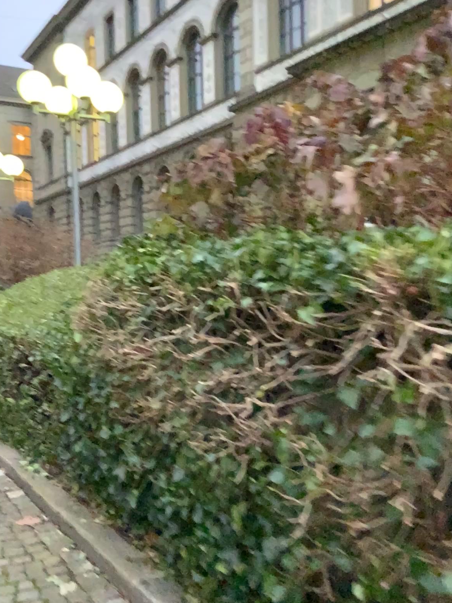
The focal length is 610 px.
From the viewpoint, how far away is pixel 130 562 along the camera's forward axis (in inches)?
115

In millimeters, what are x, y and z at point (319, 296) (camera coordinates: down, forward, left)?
(-17, 1948, -294)

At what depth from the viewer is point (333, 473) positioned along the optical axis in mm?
2069

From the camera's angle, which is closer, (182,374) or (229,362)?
(229,362)

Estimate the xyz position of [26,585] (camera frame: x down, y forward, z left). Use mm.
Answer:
(1325, 2841, 931)

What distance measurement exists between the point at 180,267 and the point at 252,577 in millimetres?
1329

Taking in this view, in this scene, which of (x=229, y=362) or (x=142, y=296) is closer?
(x=229, y=362)

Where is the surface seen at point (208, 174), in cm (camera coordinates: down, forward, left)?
(-66, 319, 9)

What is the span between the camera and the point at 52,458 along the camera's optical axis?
426 centimetres

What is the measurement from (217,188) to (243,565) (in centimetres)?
200

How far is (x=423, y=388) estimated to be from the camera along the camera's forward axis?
5.68ft

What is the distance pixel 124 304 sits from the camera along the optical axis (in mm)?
3249

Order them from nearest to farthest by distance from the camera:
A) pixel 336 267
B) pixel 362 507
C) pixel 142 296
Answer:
pixel 362 507 < pixel 336 267 < pixel 142 296

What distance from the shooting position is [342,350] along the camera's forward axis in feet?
6.25

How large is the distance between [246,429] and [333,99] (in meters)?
2.13

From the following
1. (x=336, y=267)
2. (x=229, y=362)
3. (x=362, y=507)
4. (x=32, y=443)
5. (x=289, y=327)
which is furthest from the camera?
(x=32, y=443)

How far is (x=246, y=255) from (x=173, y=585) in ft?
4.68

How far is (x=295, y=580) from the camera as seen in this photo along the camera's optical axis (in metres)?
2.02

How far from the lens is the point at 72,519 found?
138 inches

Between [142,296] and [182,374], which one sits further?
[142,296]

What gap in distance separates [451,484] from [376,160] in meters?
1.50

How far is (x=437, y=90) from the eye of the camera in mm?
2586

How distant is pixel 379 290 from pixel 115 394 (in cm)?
174
